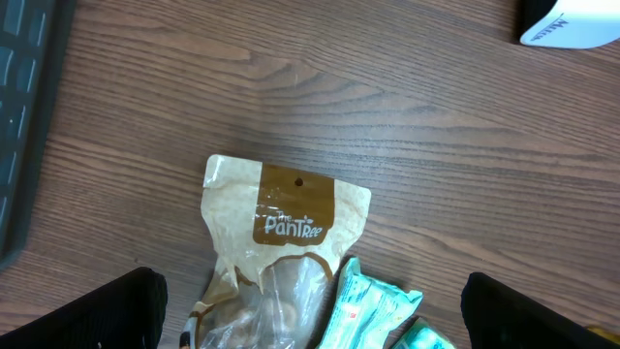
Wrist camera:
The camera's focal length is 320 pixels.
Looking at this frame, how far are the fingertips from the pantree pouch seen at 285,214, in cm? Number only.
16.0

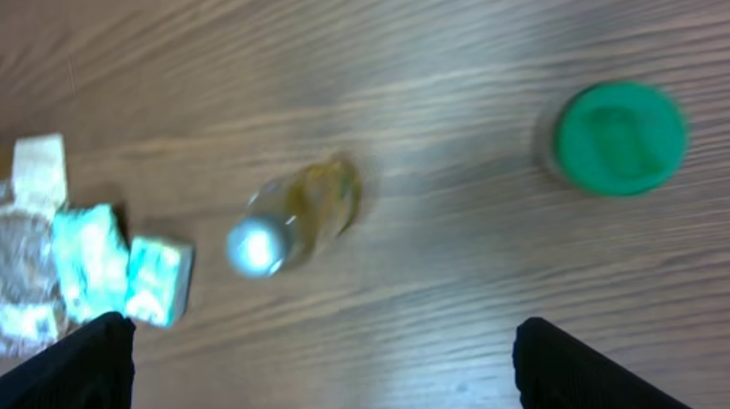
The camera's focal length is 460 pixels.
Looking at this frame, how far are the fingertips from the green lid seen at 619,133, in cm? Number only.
23.0

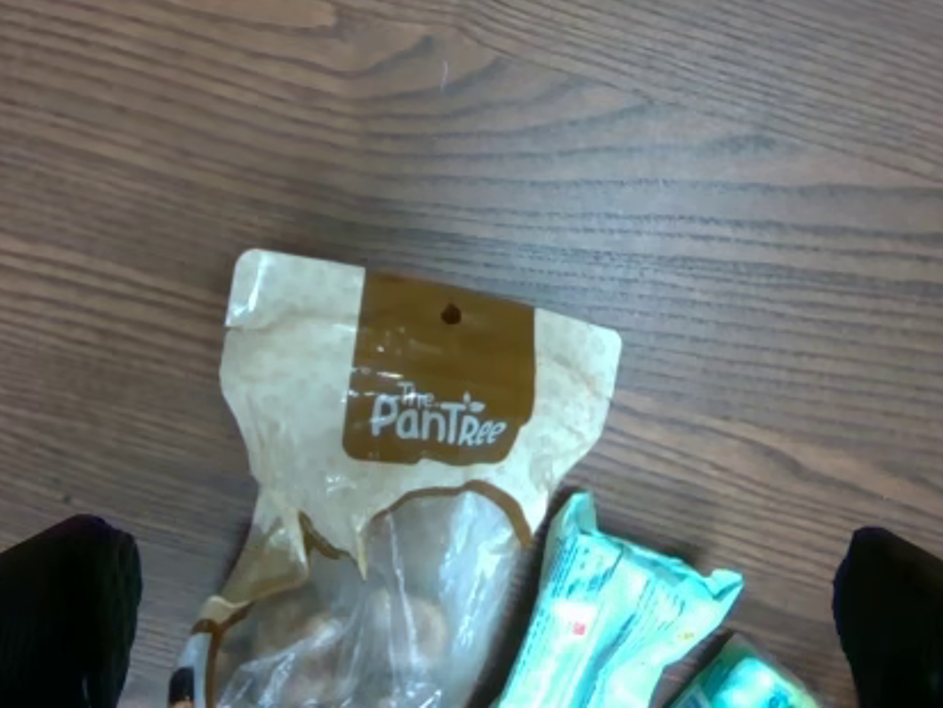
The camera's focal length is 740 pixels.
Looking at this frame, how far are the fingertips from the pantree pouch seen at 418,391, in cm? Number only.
16.0

